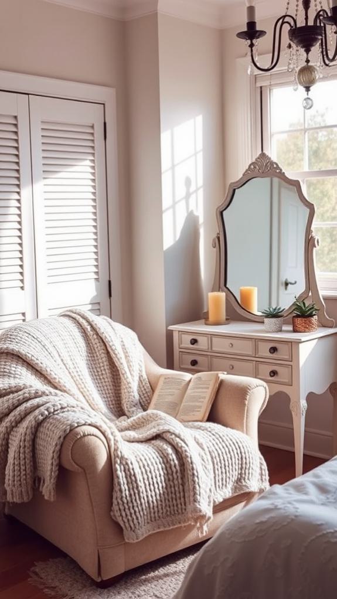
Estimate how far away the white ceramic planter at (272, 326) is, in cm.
363.7
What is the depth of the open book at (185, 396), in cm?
321.3
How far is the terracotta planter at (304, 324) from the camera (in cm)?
356.6
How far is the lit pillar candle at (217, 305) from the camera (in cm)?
392.6
